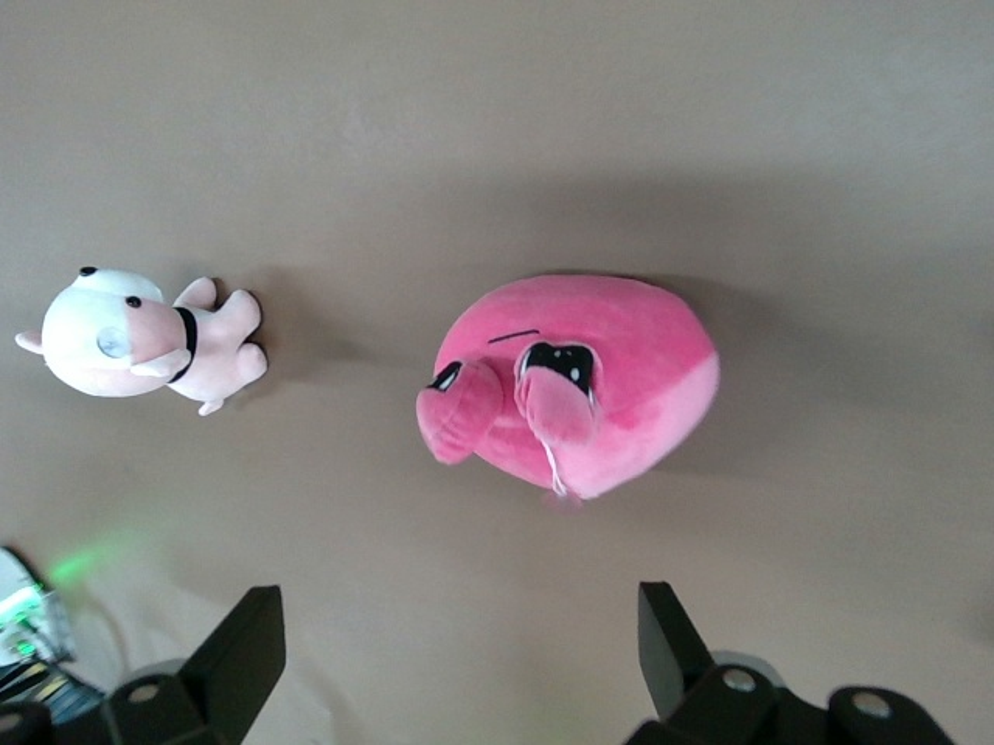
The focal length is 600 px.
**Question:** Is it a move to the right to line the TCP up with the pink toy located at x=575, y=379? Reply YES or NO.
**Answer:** YES

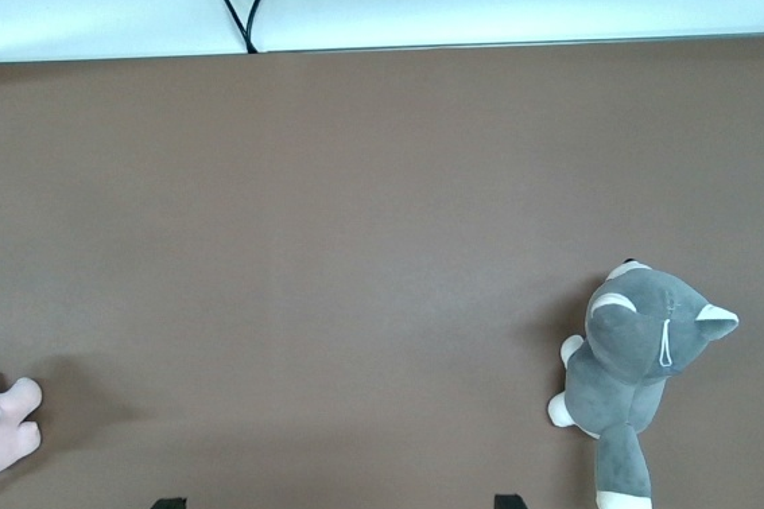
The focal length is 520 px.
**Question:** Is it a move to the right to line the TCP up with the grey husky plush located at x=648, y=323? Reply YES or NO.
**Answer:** YES

